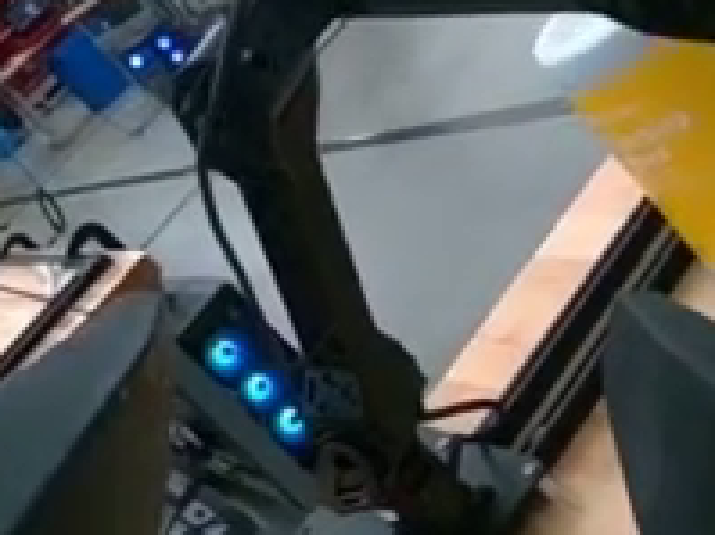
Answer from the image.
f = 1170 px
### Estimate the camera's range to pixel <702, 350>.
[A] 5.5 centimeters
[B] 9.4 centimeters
B

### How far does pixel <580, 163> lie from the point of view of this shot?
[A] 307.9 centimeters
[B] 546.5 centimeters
A

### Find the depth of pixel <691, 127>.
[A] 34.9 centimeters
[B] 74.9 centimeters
B

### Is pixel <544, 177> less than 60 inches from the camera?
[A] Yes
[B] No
B

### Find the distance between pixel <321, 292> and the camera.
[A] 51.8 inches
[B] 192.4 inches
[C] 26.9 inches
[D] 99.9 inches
C

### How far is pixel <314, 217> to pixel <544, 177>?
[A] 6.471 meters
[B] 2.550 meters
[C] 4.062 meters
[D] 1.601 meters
B

